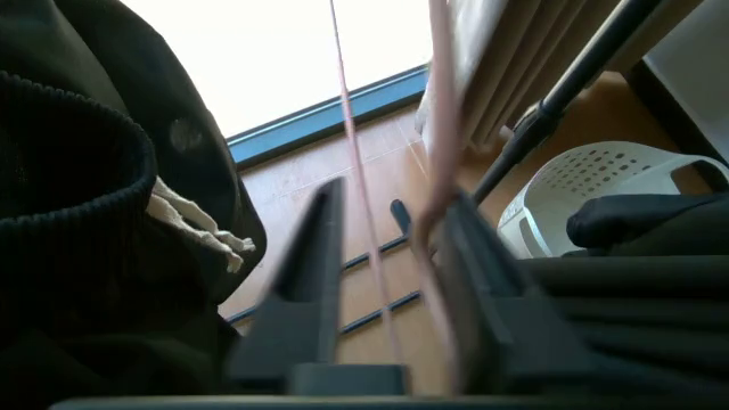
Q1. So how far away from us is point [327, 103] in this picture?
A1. 1.3 metres

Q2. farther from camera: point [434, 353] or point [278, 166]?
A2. point [278, 166]

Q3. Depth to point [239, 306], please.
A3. 1.1 metres

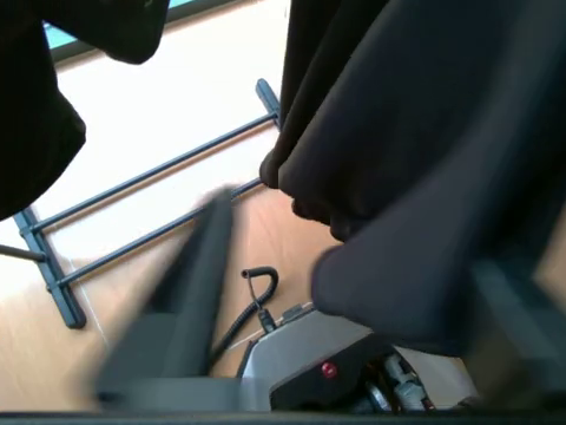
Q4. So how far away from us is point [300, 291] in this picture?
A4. 1.0 metres

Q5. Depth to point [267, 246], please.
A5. 1.1 metres

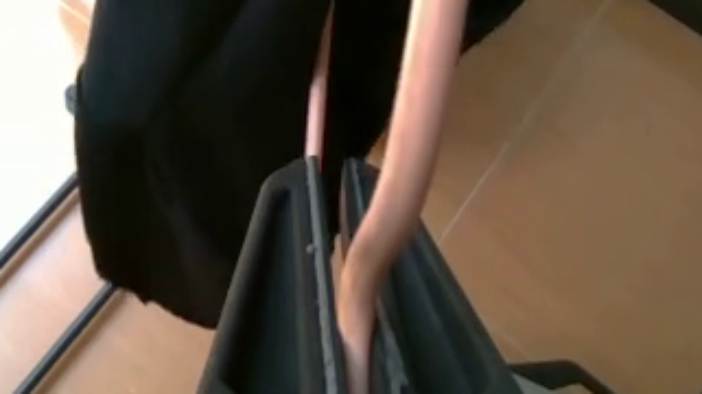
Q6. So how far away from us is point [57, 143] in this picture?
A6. 1.2 metres

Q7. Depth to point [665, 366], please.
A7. 1.2 metres

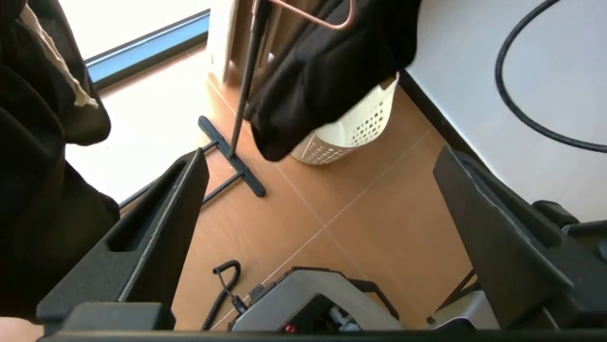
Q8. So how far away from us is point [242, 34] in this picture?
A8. 1.1 metres

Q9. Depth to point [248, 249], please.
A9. 1.1 metres

